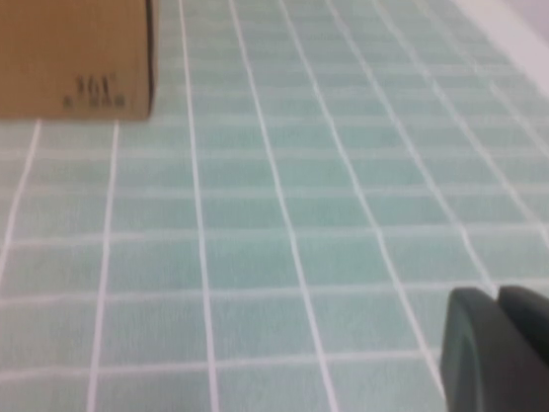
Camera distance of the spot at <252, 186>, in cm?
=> Approximately 34.7 cm.
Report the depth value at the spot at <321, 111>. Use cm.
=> 42.0 cm.
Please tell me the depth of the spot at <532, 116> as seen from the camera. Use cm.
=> Close to 44.3 cm.
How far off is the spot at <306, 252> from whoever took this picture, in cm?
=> About 30.9 cm.
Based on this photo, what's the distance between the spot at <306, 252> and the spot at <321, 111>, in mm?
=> I'd say 144 mm.
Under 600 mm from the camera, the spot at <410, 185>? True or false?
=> True
